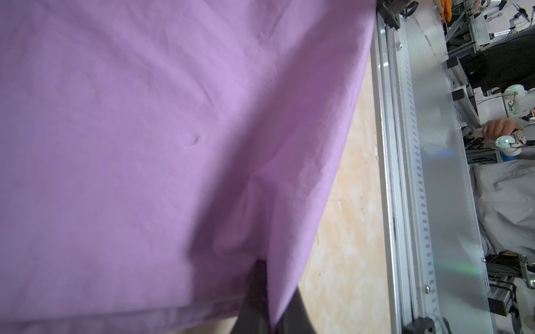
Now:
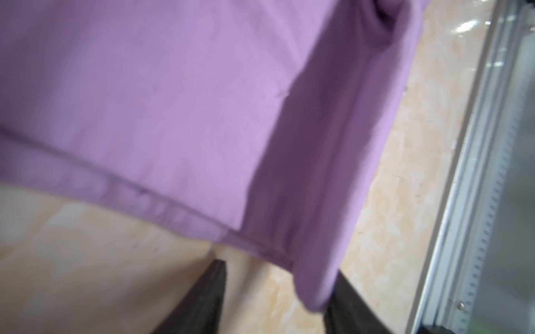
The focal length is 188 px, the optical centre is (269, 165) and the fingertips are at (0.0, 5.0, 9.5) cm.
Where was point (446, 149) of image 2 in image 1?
[371, 157]
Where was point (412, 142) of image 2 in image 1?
[342, 165]
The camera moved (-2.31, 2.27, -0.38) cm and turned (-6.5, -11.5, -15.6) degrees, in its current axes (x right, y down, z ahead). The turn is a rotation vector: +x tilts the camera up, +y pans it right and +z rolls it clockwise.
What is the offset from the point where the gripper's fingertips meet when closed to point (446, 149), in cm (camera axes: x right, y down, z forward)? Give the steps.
Same point in image 1: (371, 157)
Lens distortion: small
Corrected for the turn = (371, 157) rotated by (6.5, 11.5, 15.6) degrees = (428, 171)
Disparity in y = 171 − 149 = 22 px
Pixels from centre = 171 − 165 = 6 px
Depth = (focal length × move down − pixels from centre × move ahead) ÷ disparity = (188 × 2.27 − 6 × (-0.38)) ÷ 22 = (426.76 − (-2.28)) ÷ 22 = 429.04 ÷ 22 = 19.5 cm
Right of the camera ≈ 18.4 cm
Down from the camera ≈ -1.5 cm
From the fingertips = (right, down, depth) − fingertips = (18.4, -1.5, 19.5) − (0.0, 5.0, 9.5) = (18.4, -6.5, 10.0) cm
Is that point where the fingertips would close? no
